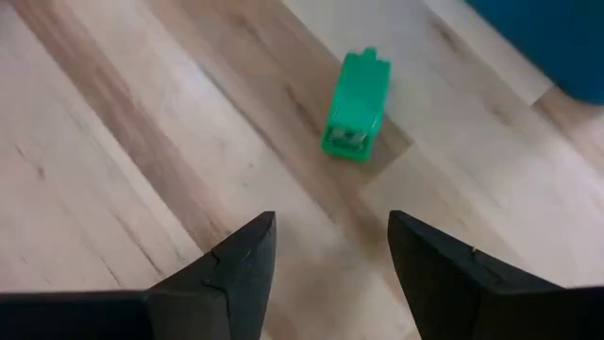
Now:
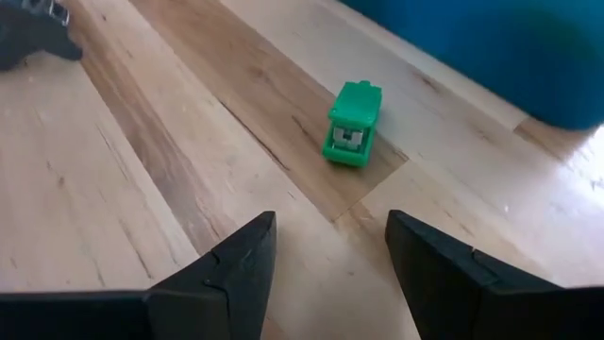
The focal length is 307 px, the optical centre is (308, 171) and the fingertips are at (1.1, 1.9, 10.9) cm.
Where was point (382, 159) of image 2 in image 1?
[384, 143]
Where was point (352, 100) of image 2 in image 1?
[355, 90]
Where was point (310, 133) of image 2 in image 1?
[305, 109]
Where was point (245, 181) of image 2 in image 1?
[240, 172]
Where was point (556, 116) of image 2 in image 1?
[579, 89]
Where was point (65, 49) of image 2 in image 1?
out of view
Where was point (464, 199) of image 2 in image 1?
[465, 190]
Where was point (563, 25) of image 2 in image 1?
out of view
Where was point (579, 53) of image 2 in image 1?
out of view
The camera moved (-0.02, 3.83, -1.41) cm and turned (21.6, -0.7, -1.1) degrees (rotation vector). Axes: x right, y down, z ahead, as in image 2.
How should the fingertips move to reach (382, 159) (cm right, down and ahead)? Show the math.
Match in image 1: (384, 143)
Lens distortion: small
With the camera's turn undone = (384, 143) rotated by (-21.6, 0.7, 1.1) degrees = (390, 263)
Disparity in y = 263 - 159 = 104 px
Pixels from centre = 263 - 171 = 92 px
Depth = (focal length * move down - pixels from centre * move ahead) / disparity = (307 * 3.83 - 92 * (-1.41)) / 104 = (1175.81 - (-129.72)) / 104 = 1305.53 / 104 = 12.6 cm
Right of the camera = (x - centre x) * depth / focal length = (382 - 308) * 12.6 / 307 = 3.0 cm
Down from the camera = (y - centre y) * depth / focal length = (159 - 171) * 12.6 / 307 = -0.5 cm
From the fingertips = (right, down, depth) - fingertips = (3.0, -0.5, 12.6) - (1.1, 1.9, 10.9) = (1.9, -2.4, 1.7) cm
Between the fingers? no
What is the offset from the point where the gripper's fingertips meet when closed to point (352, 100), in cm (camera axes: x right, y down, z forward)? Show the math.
Match in image 1: (355, 90)
Lens distortion: small
With the camera's turn undone = (355, 90) rotated by (-21.6, 0.7, 1.1) degrees = (358, 209)
Disparity in y = 209 - 100 = 109 px
Pixels from centre = 209 - 171 = 38 px
Depth = (focal length * move down - pixels from centre * move ahead) / disparity = (307 * 3.83 - 38 * (-1.41)) / 109 = (1175.81 - (-53.58)) / 109 = 1229.39 / 109 = 11.3 cm
Right of the camera = (x - centre x) * depth / focal length = (352 - 308) * 11.3 / 307 = 1.6 cm
Down from the camera = (y - centre y) * depth / focal length = (100 - 171) * 11.3 / 307 = -2.6 cm
From the fingertips = (right, down, depth) - fingertips = (1.6, -2.6, 11.3) - (1.1, 1.9, 10.9) = (0.5, -4.5, 0.4) cm
Between the fingers? no
